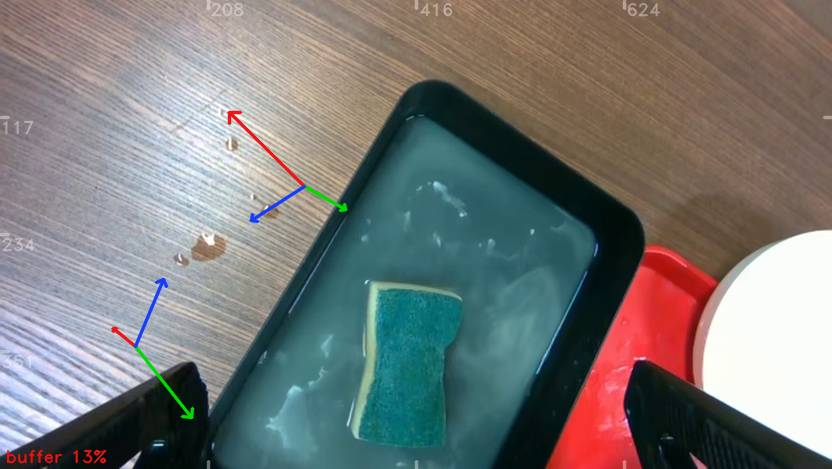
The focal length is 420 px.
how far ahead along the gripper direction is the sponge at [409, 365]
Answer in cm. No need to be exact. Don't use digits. Twelve centimetres
